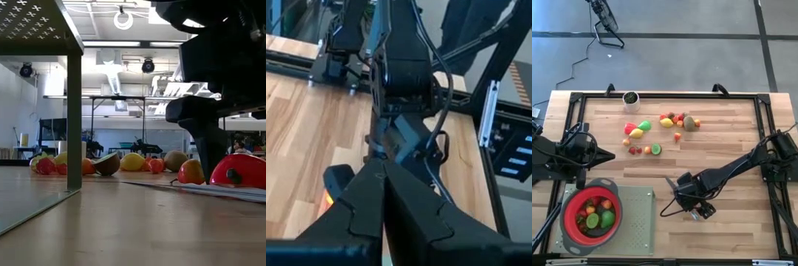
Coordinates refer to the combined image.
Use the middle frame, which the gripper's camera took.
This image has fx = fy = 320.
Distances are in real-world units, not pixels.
As the crow flies, the spot at pixel (424, 54) to the spot at pixel (521, 221) is 1.566m.
From the viewpoint of this photo, the spot at pixel (503, 44) is 0.695m away.
Measured from the camera, the spot at pixel (512, 38) is 0.685m away.
